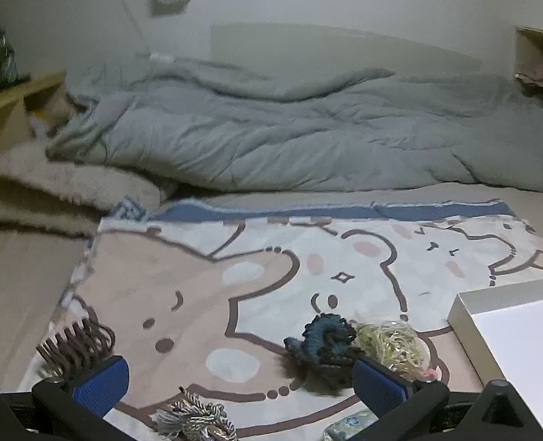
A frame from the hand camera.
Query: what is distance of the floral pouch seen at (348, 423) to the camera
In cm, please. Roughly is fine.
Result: approximately 28cm
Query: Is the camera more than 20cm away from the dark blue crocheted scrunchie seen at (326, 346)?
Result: yep
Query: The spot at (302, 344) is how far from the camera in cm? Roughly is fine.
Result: approximately 35cm
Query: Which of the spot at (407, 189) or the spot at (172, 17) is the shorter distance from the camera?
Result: the spot at (407, 189)
